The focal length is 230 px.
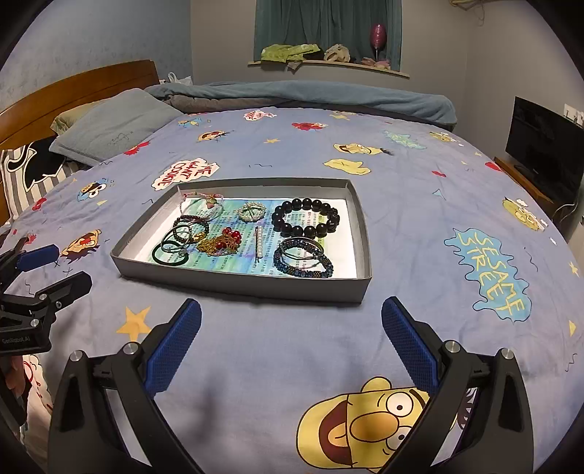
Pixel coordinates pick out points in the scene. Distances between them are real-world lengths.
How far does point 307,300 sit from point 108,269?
0.272m

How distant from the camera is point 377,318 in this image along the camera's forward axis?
0.181 metres

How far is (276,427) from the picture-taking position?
0.405 feet

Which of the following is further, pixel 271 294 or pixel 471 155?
pixel 471 155

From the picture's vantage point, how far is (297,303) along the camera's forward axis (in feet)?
0.656

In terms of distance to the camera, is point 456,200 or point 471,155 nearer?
point 456,200

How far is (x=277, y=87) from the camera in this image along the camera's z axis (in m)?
0.994

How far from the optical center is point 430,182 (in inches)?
15.48

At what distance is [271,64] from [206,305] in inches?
93.83

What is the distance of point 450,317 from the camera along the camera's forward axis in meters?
0.173

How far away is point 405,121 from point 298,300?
3.598ft

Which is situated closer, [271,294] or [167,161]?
[271,294]

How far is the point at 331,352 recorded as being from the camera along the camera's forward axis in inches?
6.36

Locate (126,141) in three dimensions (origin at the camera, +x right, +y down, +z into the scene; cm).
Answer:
(-65.6, -39.7, 66.8)

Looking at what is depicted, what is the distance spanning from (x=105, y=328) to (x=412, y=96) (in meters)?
1.414

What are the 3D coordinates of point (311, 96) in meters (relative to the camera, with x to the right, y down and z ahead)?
(0.114, -0.744, 0.992)

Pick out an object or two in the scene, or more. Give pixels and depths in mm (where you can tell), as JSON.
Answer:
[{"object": "wooden headboard", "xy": [73, 91]}, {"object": "blue bead bracelet", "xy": [303, 261]}, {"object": "pink cord bracelet", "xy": [204, 204]}, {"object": "pearl hair pin", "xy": [258, 243], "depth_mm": 271}, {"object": "black bead bracelet", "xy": [307, 215]}, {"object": "grey shallow box", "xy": [241, 284], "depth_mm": 197}]

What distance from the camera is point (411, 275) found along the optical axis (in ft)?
0.715
